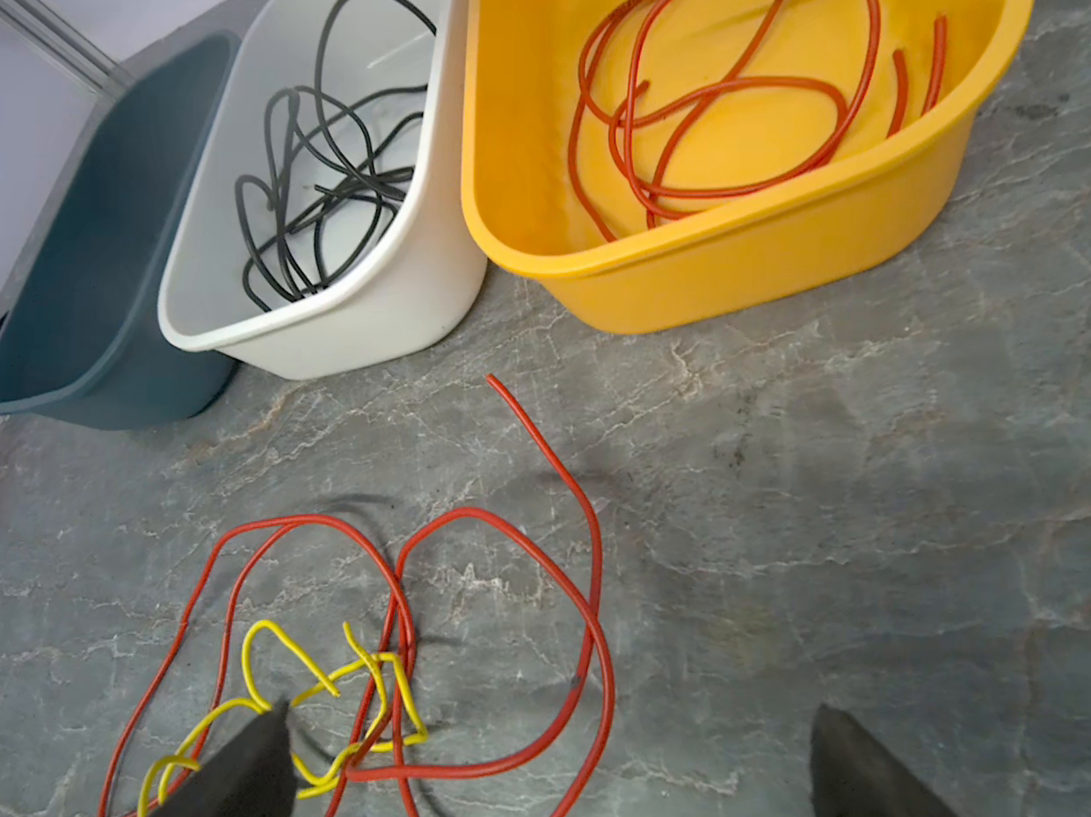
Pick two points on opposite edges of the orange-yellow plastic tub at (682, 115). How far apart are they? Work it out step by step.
True span ≈ 15.7 cm
Edge pixels: (466, 115), (973, 115)
Span in pixels = 973 - 466 = 507 px
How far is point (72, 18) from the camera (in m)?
0.699
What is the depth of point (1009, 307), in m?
0.175
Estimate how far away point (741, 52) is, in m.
0.254
